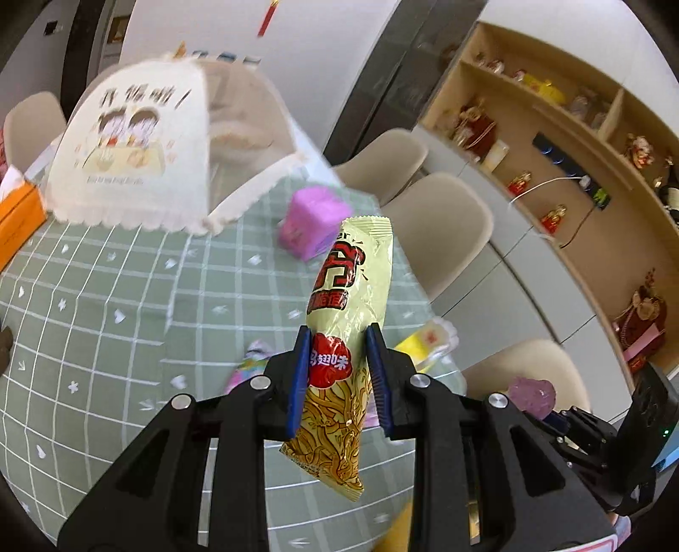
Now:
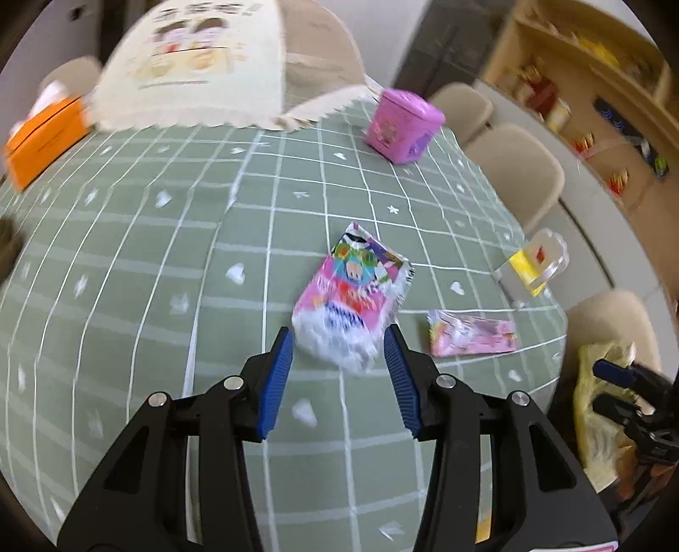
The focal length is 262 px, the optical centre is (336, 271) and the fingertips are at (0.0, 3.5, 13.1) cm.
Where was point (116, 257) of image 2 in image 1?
[94, 366]
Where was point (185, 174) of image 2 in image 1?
[132, 292]
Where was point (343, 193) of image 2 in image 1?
[254, 304]
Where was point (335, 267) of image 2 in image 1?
[244, 375]
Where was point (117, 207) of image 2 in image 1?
[85, 321]
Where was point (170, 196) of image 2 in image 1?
[124, 315]
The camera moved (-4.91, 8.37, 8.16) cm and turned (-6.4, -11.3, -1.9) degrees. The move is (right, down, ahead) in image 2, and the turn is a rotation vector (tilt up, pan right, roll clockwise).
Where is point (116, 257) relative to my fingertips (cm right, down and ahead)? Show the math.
In image 1: (94, 366)
Lens distortion: too large to triangulate
Depth ≈ 15.2 cm
Right of the camera ≈ -17.6 cm
Down from the camera ≈ -1.1 cm
From the fingertips = (right, down, depth) − fingertips = (-17.6, -1.1, 15.2) − (0.0, 3.5, 13.1) = (-17.6, -4.6, 2.1) cm
Would the fingertips close on that exact spot? no
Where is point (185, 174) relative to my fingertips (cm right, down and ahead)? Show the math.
In image 1: (132, 292)
Lens distortion: too large to triangulate
Depth ≈ 22.0 cm
Right of the camera ≈ -15.4 cm
Down from the camera ≈ -9.9 cm
From the fingertips = (right, down, depth) − fingertips = (-15.4, -9.9, 22.0) − (0.0, 3.5, 13.1) = (-15.4, -13.4, 8.9) cm
Would the fingertips close on that exact spot? no
